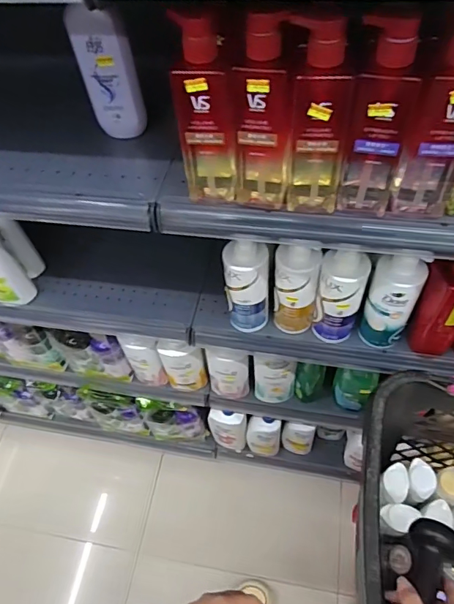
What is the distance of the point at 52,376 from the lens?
1.23 metres

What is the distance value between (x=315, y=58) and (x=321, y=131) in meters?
0.07

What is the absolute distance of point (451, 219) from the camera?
20.98 inches

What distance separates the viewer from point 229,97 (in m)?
0.47

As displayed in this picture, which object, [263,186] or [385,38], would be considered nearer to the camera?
[385,38]

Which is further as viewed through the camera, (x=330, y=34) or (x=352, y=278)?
(x=352, y=278)

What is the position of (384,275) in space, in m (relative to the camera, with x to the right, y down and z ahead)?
(0.247, -0.042, 0.698)

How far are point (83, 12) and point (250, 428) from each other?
1.03 metres

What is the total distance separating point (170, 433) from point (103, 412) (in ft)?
0.70

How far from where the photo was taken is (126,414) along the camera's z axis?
50.61 inches

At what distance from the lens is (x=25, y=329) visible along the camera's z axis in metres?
1.06

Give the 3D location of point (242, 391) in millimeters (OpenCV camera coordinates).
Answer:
(37, 224, 1108)

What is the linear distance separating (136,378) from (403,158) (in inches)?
34.80

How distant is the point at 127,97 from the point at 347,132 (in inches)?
12.80

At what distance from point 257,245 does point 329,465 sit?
2.802 feet

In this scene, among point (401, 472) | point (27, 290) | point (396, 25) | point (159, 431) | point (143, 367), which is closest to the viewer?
point (396, 25)

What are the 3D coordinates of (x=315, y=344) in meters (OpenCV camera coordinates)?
(0.168, 0.080, 0.847)

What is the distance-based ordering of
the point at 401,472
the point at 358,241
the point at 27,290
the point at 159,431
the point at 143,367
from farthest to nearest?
1. the point at 159,431
2. the point at 143,367
3. the point at 27,290
4. the point at 401,472
5. the point at 358,241

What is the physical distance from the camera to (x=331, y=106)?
0.45m

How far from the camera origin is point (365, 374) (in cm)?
98.5

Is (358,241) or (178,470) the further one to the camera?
(178,470)

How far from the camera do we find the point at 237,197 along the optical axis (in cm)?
59.7

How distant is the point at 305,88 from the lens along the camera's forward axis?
439mm
